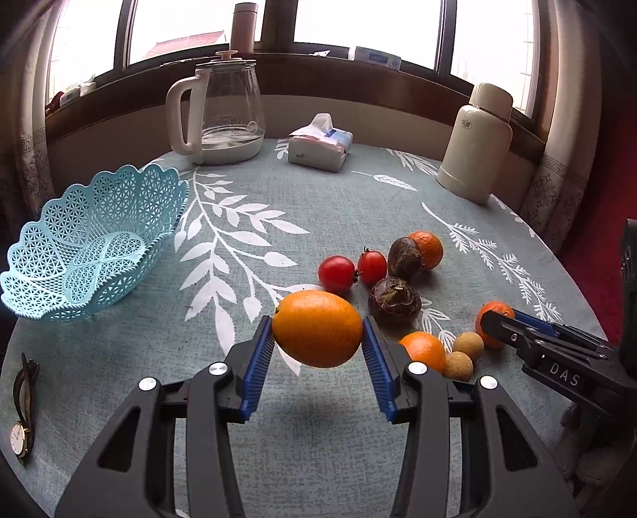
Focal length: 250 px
[INFO] the large orange at (317,326) physical width: 4.1 centimetres
[INFO] measured distance the small brownish fruit at (458,367) to the large orange at (317,326): 10.5 centimetres
[INFO] more distant: the small brownish fruit at (458,367) or the large orange at (317,326): the small brownish fruit
[INFO] the blue lattice basket depth value: 18.4 centimetres
